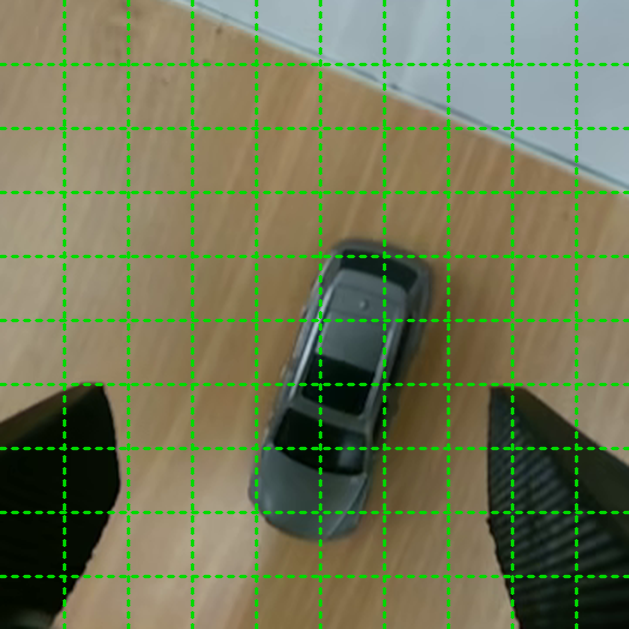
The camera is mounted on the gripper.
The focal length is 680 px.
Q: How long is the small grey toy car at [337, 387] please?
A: 2.6 inches.
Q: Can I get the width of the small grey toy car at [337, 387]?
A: 1.0 inches.
